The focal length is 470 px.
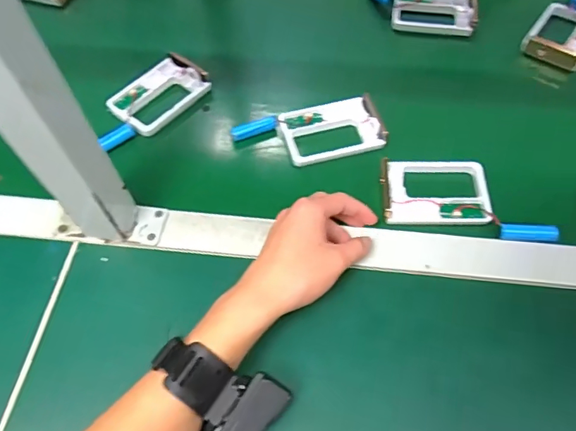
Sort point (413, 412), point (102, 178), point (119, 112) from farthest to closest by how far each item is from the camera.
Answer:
point (119, 112), point (102, 178), point (413, 412)

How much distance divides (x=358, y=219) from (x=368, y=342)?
0.107m

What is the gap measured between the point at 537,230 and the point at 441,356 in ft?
0.505

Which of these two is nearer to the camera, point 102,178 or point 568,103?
point 102,178

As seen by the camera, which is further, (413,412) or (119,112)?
(119,112)

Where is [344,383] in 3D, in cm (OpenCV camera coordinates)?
(4.3, 12.8, 35.9)

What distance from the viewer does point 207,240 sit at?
443 millimetres

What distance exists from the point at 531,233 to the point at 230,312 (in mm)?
277

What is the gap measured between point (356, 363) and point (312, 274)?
8.0 centimetres

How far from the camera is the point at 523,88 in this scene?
3.777 ft

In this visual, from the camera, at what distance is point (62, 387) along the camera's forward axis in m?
0.390

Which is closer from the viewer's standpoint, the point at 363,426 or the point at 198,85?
the point at 363,426

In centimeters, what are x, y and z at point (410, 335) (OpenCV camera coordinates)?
(9.6, 9.4, 36.7)

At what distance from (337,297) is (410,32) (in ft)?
1.261

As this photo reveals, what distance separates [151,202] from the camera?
0.463 meters

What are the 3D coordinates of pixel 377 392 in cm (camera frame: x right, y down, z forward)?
(6.8, 13.4, 35.6)

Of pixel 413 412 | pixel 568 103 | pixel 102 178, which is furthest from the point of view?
pixel 568 103

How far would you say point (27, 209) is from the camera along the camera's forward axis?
826 millimetres

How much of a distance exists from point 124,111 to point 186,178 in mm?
109

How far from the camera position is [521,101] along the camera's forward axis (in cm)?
117.5

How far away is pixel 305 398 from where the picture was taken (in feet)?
1.169

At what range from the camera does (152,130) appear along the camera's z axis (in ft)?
1.678

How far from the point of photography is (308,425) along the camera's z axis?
0.349 m
